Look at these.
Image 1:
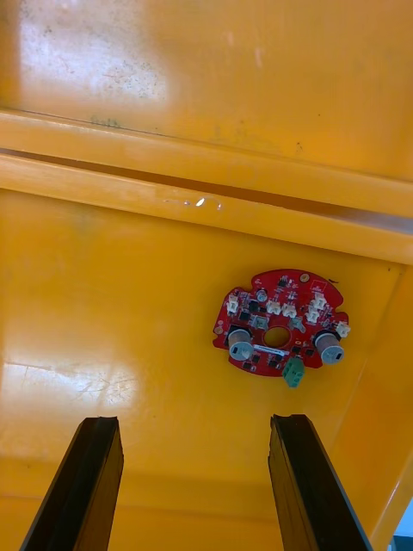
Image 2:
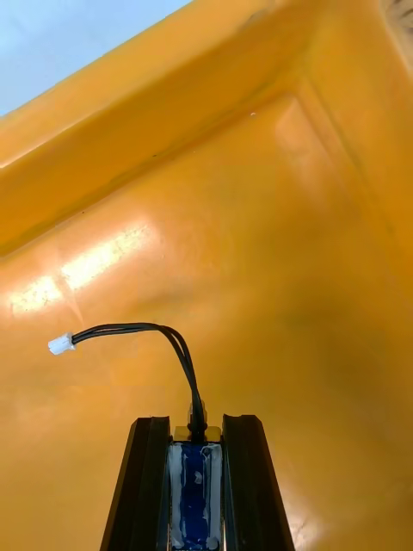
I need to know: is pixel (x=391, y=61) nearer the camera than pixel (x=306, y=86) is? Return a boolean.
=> True
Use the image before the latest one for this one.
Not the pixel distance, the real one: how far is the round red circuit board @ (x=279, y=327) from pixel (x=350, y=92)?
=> About 15.6 cm.
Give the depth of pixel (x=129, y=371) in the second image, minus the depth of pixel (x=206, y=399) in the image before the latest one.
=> -9.0 cm.
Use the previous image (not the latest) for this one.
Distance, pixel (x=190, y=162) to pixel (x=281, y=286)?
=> About 11.2 cm.
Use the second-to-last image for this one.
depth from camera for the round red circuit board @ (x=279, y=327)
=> About 23.7 cm.
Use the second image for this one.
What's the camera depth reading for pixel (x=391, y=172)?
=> About 13.2 cm.
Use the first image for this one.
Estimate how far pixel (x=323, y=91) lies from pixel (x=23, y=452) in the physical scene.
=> About 34.7 cm.
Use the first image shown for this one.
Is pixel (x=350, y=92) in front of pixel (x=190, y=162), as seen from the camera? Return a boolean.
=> False
